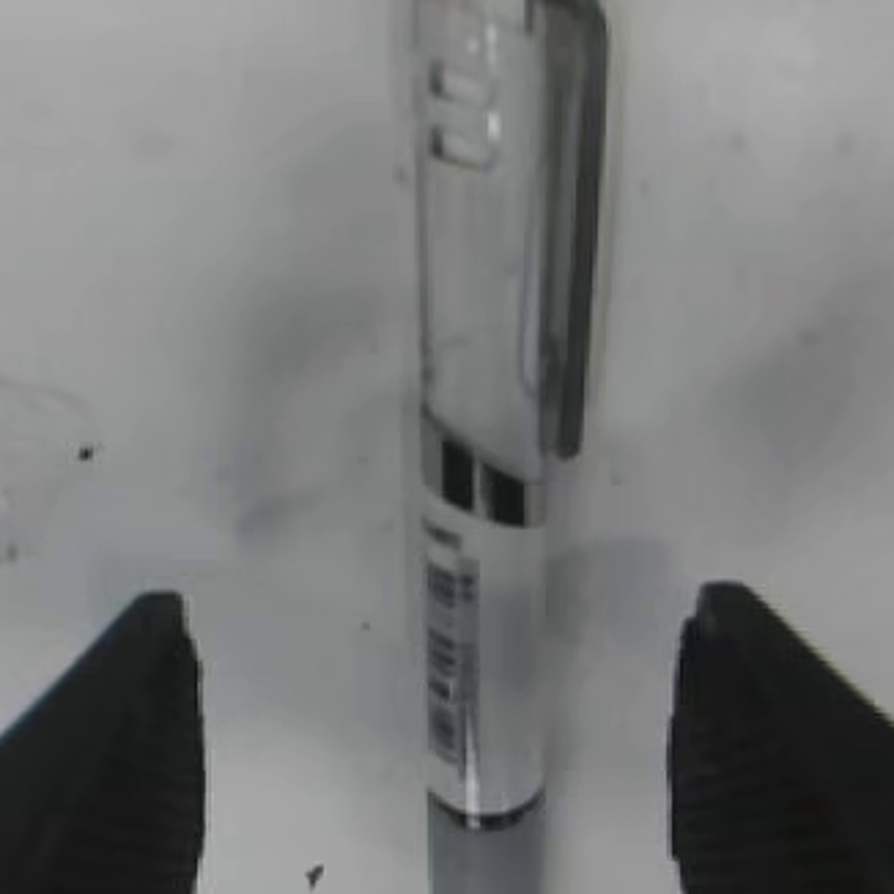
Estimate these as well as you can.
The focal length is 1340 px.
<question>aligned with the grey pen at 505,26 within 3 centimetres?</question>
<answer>no</answer>
